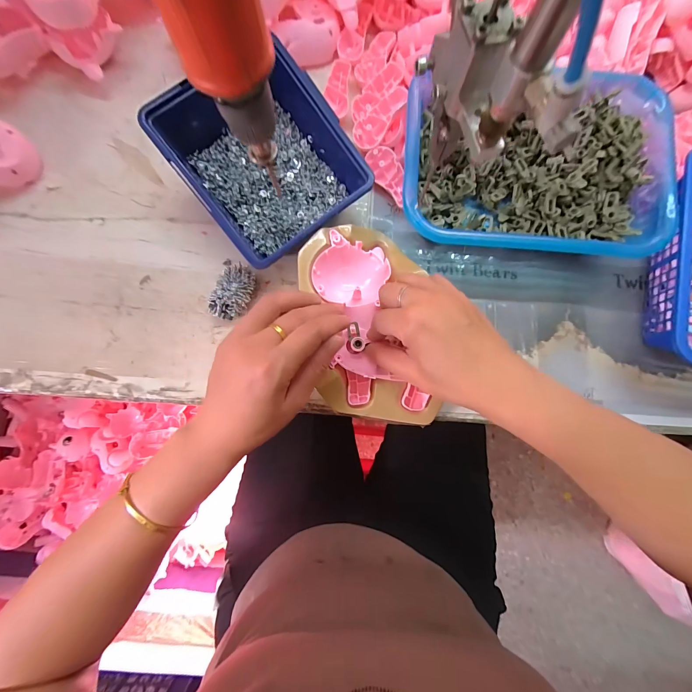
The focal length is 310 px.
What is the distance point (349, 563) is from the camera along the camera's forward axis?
12.64 inches

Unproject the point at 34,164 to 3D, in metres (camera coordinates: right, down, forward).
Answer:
(-0.319, -0.185, 0.313)

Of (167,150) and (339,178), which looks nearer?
(167,150)

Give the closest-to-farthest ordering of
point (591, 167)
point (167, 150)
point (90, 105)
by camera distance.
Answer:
point (167, 150) → point (591, 167) → point (90, 105)

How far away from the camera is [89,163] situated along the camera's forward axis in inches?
12.75

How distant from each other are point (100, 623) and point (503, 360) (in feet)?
1.129

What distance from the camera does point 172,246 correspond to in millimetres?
322

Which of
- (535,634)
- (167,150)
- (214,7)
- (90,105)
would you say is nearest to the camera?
(214,7)

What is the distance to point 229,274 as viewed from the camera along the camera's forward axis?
0.304 m

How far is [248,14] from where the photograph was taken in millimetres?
97

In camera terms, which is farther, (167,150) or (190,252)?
(190,252)

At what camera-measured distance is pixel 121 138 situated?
12.98 inches

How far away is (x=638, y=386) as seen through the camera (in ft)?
1.075

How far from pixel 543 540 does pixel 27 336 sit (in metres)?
1.315

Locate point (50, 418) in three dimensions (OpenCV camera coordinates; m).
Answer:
(-0.740, 0.181, 0.764)

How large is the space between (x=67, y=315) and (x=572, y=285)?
21.02 inches

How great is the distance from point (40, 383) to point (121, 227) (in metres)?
0.177

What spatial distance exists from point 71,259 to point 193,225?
4.96 inches

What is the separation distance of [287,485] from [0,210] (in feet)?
1.459

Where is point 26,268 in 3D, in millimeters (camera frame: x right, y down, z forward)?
(-322, -78, 308)

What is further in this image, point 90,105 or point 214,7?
point 90,105

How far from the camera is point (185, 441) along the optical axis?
0.225m

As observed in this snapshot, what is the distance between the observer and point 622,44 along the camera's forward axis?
0.312 metres
